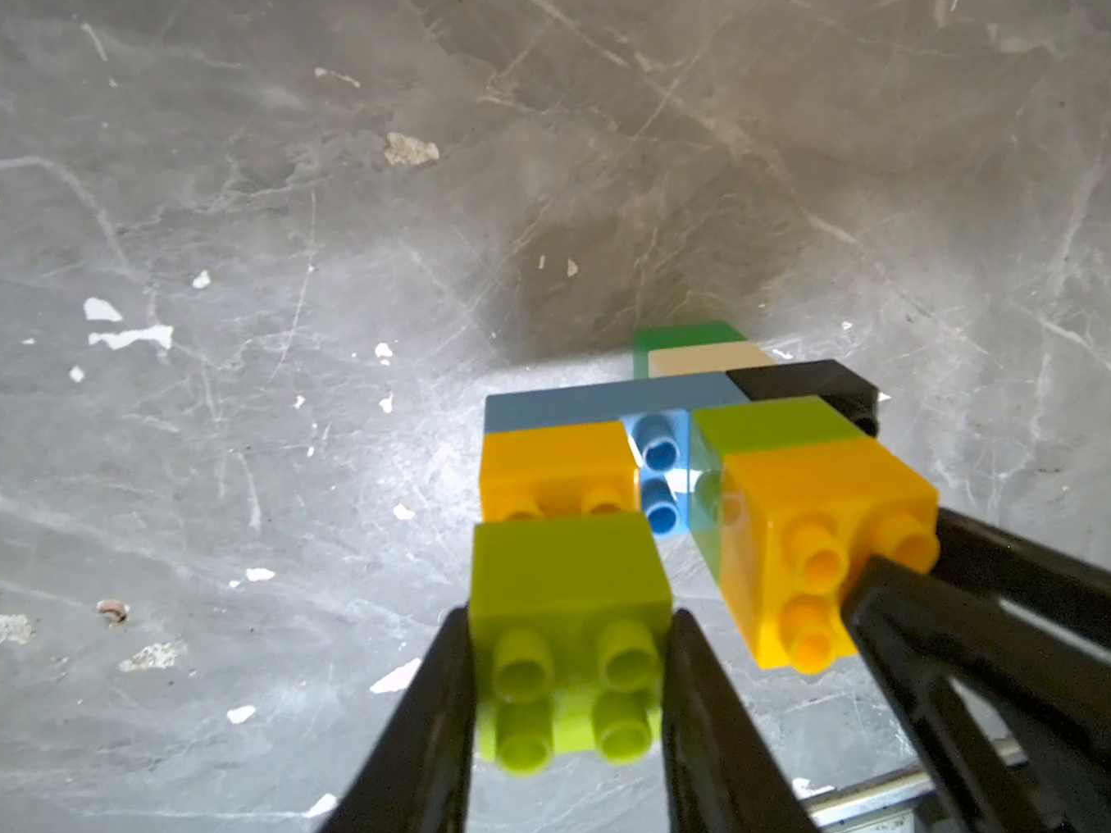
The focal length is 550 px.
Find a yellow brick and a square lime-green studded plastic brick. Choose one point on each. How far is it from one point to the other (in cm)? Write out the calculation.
Yellow brick: pixel (826, 506), depth ≈ 9.1 cm
Square lime-green studded plastic brick: pixel (568, 605), depth ≈ 8.3 cm
Gap in the image plane ≈ 4.4 cm
Depth gap = 9.1 − 8.3 = 0.8 cm
Total distance = √(gap in the image plane² + depth gap²) = √(4.4² + 0.8²) = 4.5 cm
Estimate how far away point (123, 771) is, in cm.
20.9
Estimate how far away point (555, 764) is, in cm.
23.3
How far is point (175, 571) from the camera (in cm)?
18.8
